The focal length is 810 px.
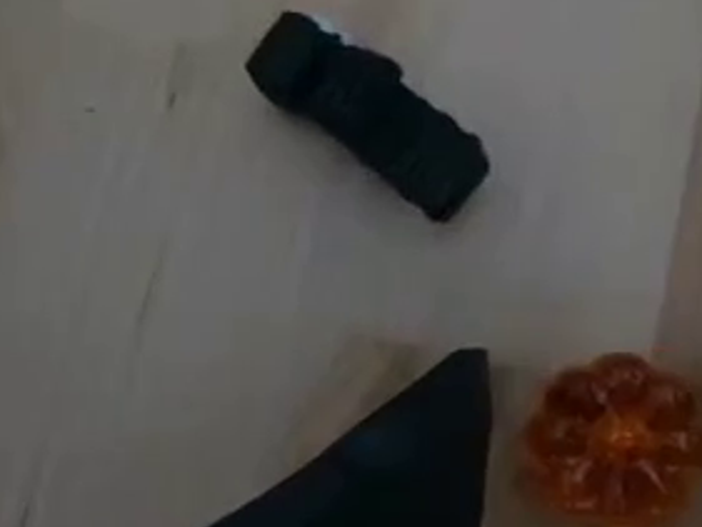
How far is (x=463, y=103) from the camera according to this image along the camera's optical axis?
0.113m

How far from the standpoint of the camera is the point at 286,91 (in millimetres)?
108

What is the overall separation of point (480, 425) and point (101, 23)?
0.076 metres

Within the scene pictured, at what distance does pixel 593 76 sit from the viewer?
11.1cm

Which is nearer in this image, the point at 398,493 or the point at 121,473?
the point at 398,493

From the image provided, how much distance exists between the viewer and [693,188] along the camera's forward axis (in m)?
0.107

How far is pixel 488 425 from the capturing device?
0.104m

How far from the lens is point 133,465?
113 mm

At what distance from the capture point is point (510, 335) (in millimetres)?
108

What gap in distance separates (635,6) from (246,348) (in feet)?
0.237

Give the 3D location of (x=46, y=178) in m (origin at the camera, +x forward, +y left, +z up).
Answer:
(0.119, 0.040, 0.011)

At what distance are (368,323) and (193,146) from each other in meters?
0.034

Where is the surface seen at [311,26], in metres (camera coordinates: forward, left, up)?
(0.107, 0.005, 0.030)

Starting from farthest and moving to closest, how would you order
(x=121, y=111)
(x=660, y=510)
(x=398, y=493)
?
(x=121, y=111)
(x=660, y=510)
(x=398, y=493)

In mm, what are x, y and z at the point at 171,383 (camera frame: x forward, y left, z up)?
(114, 23, -16)

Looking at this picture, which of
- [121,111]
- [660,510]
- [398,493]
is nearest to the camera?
[398,493]

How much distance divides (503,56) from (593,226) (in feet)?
0.089

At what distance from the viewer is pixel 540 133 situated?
11.1 cm

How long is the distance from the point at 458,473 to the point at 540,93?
0.181ft

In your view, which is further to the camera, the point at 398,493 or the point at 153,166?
the point at 153,166

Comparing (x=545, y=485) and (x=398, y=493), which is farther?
(x=545, y=485)

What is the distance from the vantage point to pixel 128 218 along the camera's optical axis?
0.384ft
